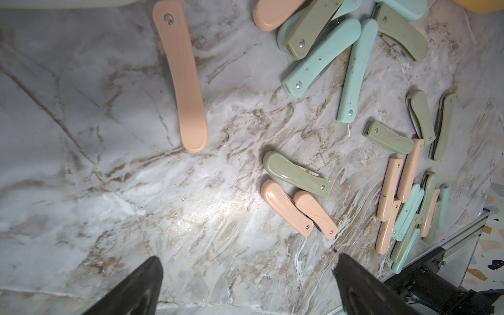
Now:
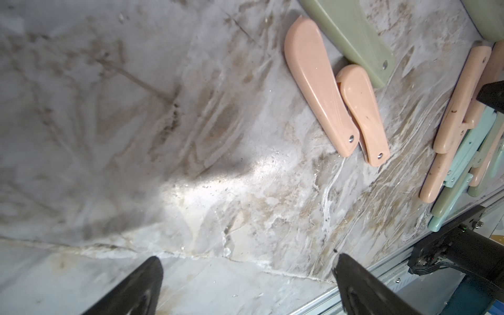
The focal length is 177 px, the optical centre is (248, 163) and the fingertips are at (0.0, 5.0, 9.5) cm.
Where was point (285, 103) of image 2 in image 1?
[263, 214]
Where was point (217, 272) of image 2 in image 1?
[224, 314]
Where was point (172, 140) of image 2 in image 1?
[201, 243]
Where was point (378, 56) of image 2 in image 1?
[317, 184]
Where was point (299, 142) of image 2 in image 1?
[274, 231]
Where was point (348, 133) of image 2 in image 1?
[305, 224]
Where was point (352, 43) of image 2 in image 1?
[299, 184]
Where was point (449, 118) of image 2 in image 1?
[383, 199]
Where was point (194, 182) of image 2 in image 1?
[212, 262]
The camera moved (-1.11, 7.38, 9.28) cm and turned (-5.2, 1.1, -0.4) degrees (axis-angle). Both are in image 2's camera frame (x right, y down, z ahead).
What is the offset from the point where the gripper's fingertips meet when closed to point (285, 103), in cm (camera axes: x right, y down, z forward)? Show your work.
In image 1: (263, 214)
Lens distortion: small, but non-square pixels can throw off triangulation
Depth by eye ≈ 11.7 cm
Right of the camera ≈ 2.4 cm
Down from the camera ≈ -3.7 cm
Offset = (right, down, depth) − fingertips = (2.4, -3.7, 11.7) − (0.0, 5.0, 9.5) = (2.4, -8.7, 2.2) cm
Between the fingers? no
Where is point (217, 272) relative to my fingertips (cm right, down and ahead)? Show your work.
In image 1: (224, 314)
Lens distortion: small, but non-square pixels can throw off triangulation
Depth by eye ≈ 14.8 cm
Right of the camera ≈ -2.6 cm
Down from the camera ≈ 8.5 cm
Offset = (right, down, depth) − fingertips = (-2.6, 8.5, 14.8) − (0.0, 5.0, 9.5) = (-2.6, 3.5, 5.3) cm
Between the fingers? no
